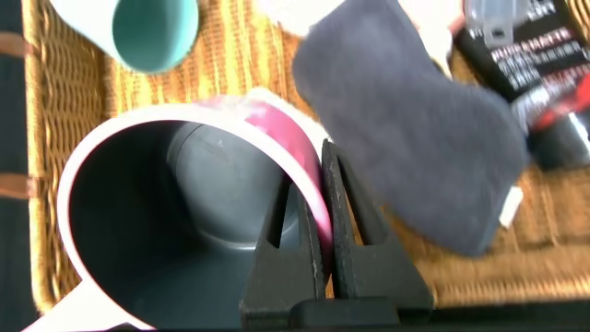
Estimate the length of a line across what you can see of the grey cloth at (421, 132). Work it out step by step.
Physical size ≈ 16.1 cm
Edge pixels: (310, 29), (501, 207)
Size in the image = √((501 - 310)² + (207 - 29)²) = 261 px
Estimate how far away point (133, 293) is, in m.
0.089
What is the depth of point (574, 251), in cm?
18.7
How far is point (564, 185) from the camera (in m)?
0.202
